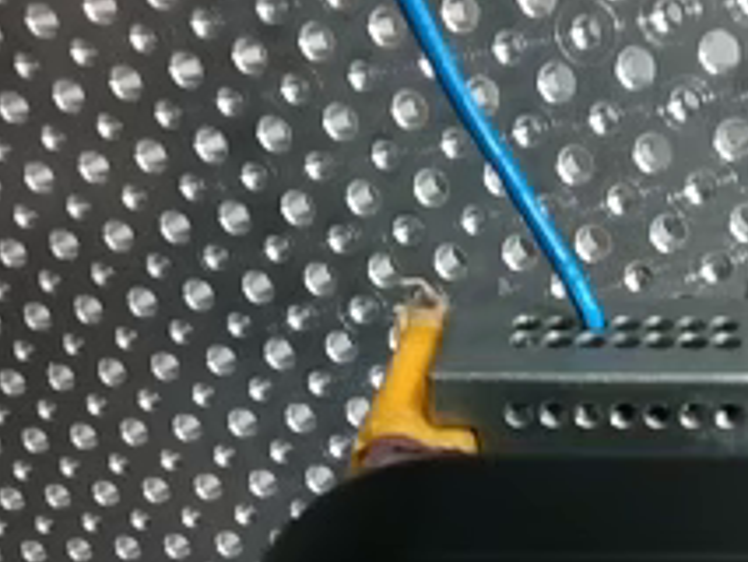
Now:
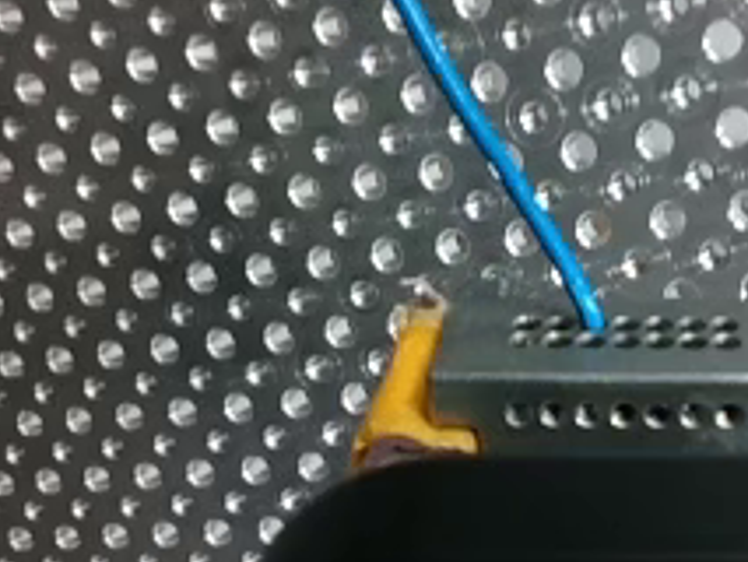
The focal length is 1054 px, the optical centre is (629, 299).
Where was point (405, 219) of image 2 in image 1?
[402, 235]
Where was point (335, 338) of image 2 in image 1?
[336, 354]
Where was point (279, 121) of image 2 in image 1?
[270, 136]
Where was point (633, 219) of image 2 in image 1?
[634, 232]
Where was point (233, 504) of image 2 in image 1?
[241, 517]
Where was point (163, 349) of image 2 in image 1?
[163, 366]
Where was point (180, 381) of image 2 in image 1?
[182, 397]
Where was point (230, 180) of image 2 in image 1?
[221, 198]
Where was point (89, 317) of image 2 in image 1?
[88, 335]
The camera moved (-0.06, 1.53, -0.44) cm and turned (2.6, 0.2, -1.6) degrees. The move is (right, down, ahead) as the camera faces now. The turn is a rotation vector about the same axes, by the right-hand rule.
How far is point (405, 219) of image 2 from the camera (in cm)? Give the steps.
Same point in image 1: (402, 235)
Lens distortion: small
Corrected for the turn = (402, 235) rotated by (-2.6, -0.2, 1.6) degrees = (400, 277)
Shift in y = 277 − 219 = 58 px
Pixels from centre = 277 − 299 = -22 px
Depth = (focal length × move down − pixels from centre × move ahead) / shift = (1054 × 1.53 − (-22) × (-0.44)) / 58 = (1612.62 − 9.68) / 58 = 1602.94 / 58 = 27.6 cm
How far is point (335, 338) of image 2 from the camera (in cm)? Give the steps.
Same point in image 1: (336, 354)
Lens distortion: small
Corrected for the turn = (336, 354) rotated by (-2.6, -0.2, 1.6) degrees = (329, 394)
Shift in y = 394 − 338 = 56 px
Pixels from centre = 394 − 299 = 95 px
Depth = (focal length × move down − pixels from centre × move ahead) / shift = (1054 × 1.53 − 95 × (-0.44)) / 56 = (1612.62 − (-41.8)) / 56 = 1654.42 / 56 = 29.5 cm
